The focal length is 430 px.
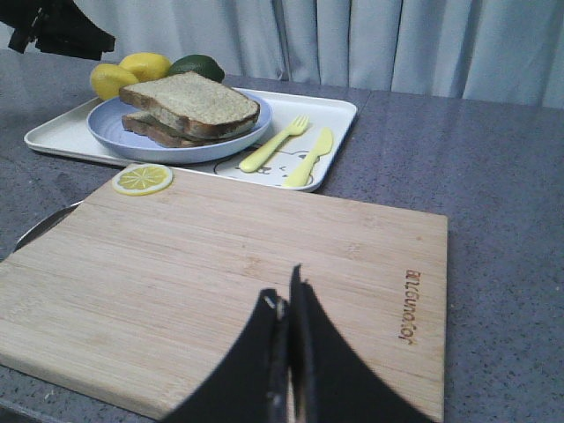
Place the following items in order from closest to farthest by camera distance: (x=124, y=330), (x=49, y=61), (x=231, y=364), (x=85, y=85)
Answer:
(x=231, y=364)
(x=124, y=330)
(x=85, y=85)
(x=49, y=61)

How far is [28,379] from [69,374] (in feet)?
0.119

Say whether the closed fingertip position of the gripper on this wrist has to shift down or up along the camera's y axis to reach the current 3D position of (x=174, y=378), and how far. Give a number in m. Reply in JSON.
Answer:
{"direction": "down", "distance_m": 0.071}

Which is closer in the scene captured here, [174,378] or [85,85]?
[174,378]

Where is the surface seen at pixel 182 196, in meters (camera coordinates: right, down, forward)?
(-0.099, -0.006, 0.416)

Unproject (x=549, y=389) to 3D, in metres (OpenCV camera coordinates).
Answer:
(0.160, 0.113, 0.262)

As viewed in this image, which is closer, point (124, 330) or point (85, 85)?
point (124, 330)

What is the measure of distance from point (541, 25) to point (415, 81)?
17.8 centimetres

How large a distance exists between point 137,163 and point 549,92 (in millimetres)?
582

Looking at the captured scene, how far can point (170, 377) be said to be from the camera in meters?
0.253

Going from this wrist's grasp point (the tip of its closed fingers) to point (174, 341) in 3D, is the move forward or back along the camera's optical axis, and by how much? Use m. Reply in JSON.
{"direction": "forward", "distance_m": 0.157}

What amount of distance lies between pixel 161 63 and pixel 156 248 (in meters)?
0.410

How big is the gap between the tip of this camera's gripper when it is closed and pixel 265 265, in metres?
0.216

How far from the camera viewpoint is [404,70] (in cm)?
67.6

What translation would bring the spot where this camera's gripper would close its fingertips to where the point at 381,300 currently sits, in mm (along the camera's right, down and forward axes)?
(66, 36, 184)

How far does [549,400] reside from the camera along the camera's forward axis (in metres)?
0.256

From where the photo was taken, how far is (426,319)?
0.287 m

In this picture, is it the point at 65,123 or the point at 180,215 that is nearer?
the point at 180,215

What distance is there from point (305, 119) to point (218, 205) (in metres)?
0.241

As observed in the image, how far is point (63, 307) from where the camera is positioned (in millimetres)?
299

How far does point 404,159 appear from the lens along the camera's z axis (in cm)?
51.1

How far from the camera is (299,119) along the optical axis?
58.9cm

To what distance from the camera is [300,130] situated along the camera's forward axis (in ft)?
1.832

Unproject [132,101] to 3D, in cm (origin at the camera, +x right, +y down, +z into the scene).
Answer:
(-17.9, -11.8, 50.8)

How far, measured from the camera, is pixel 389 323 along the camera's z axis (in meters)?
0.284

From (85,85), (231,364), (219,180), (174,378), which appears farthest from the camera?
(85,85)

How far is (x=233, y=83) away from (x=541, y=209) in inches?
20.38
